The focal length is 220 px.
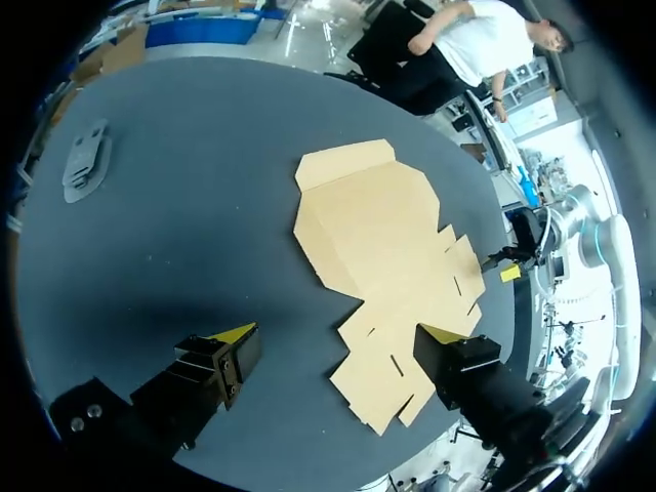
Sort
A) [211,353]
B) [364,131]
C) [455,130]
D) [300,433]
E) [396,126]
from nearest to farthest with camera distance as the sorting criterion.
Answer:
1. [211,353]
2. [300,433]
3. [364,131]
4. [396,126]
5. [455,130]

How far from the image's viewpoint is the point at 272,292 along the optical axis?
19.8cm

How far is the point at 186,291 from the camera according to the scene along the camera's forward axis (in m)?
0.16

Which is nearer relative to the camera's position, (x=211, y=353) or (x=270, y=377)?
(x=211, y=353)

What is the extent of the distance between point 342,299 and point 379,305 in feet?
0.17

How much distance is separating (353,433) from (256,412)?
0.426 feet

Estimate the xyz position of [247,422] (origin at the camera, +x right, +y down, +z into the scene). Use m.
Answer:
(-0.090, 0.171, 0.154)

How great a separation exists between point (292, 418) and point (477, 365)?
204 mm

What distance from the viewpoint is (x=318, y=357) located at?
0.678 ft

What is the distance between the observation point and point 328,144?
0.869 ft

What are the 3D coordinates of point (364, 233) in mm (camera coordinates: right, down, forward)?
(34, -24, 264)

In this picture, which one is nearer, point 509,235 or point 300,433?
point 300,433

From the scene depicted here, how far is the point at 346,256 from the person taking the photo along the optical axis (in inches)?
9.65

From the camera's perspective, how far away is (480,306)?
1.303 feet

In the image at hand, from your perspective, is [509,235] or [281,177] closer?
[281,177]

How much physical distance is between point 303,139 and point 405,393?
375 millimetres

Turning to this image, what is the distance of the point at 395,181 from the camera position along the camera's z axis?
0.31 m

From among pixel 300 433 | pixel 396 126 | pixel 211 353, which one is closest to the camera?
pixel 211 353

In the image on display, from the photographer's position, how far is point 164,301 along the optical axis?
144mm

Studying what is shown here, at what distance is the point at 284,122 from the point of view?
238 mm

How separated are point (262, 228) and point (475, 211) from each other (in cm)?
50.0

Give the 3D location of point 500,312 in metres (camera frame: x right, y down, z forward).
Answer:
(0.469, 0.169, 0.472)

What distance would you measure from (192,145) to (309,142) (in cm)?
14.5
